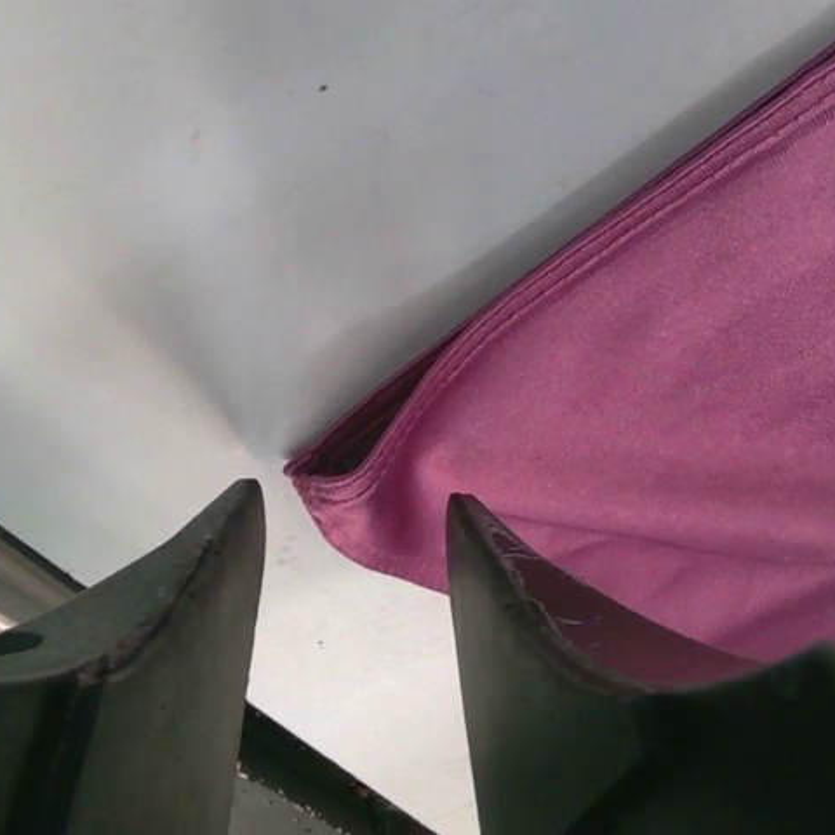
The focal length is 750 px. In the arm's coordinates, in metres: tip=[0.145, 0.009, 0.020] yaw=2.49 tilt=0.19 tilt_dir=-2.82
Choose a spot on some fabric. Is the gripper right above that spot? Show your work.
Fabric: pixel (761, 407)
Spot straight below the gripper: (346, 495)
Error right in the picture ≈ 0.093 m
Error up in the picture ≈ 0.005 m
Picture right, in the arm's axes = (cos(yaw), sin(yaw)) = (cos(2.49), sin(2.49)) = (-0.795, 0.606)
Picture up, in the arm's axes = (-sin(yaw), cos(yaw)) = (-0.606, -0.795)
Move = error right · picture right + error up · picture up = 0.093 · (-0.795, 0.606) + 0.005 · (-0.606, -0.795) = (-0.077, 0.052) m
New position = tip + move = (0.145, 0.009) + (-0.077, 0.052) = (0.068, 0.061) m
Length of the move = √((-0.077)² + 0.052²) = 0.093 m
Lined up (within 0.02 m)? 0.093 ≥ 0.02, so no
